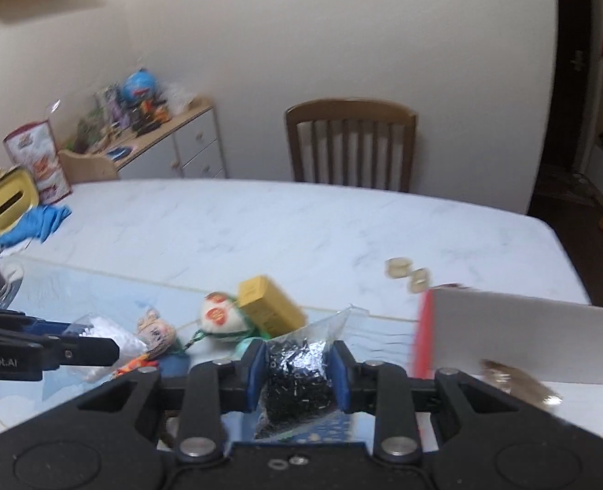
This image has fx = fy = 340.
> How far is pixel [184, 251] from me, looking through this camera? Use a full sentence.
By my estimate, pixel [184, 251] is 51.5 cm from the camera.
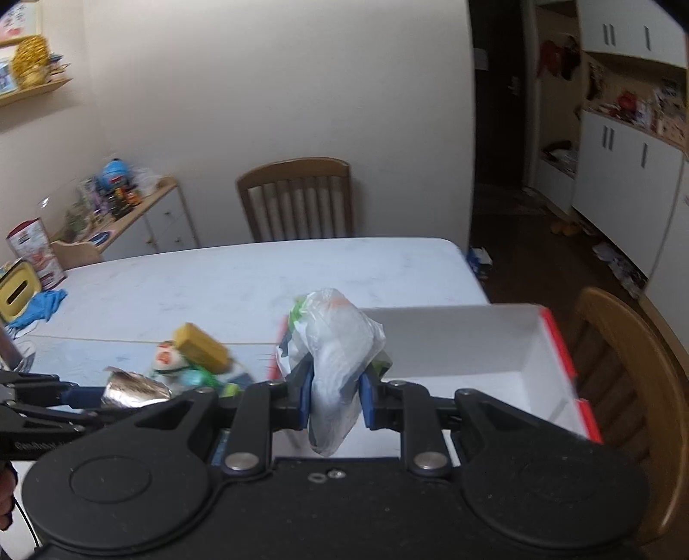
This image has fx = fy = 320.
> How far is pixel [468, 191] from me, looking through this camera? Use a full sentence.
By my estimate, pixel [468, 191] is 126.3 cm from the camera.
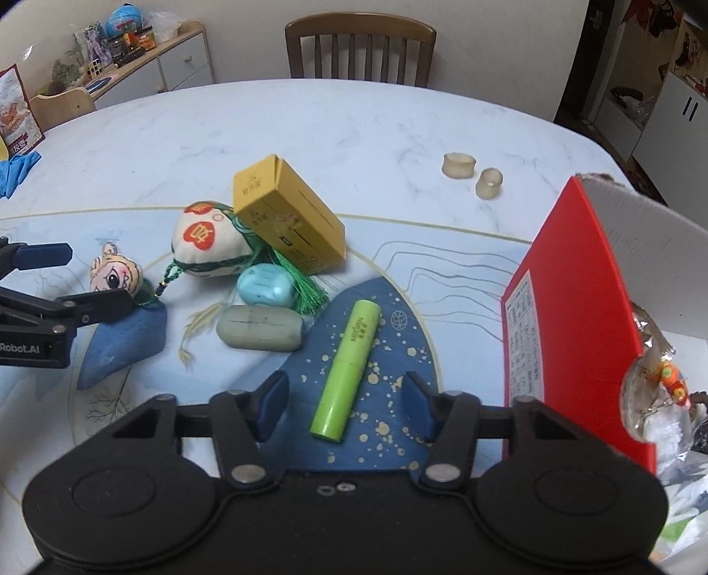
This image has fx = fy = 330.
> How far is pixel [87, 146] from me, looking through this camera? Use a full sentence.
By my estimate, pixel [87, 146] is 36.4 cm from the camera.
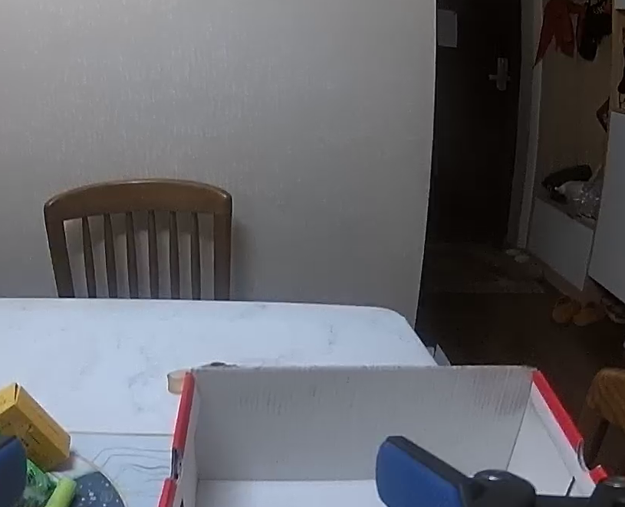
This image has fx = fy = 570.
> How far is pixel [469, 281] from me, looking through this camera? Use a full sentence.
By my estimate, pixel [469, 281] is 283.4 cm from the camera.
